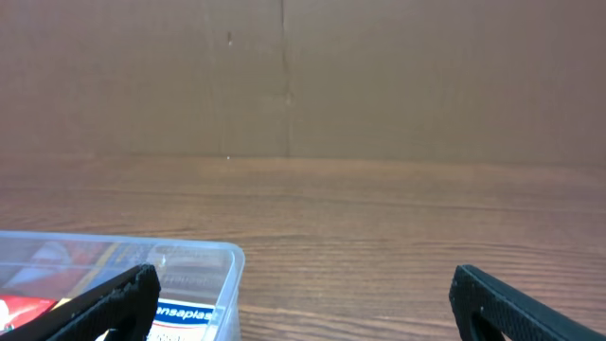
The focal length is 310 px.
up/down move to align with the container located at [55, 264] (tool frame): down: 12 cm
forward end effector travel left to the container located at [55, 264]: 14 cm
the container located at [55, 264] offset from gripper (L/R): left: 22 cm
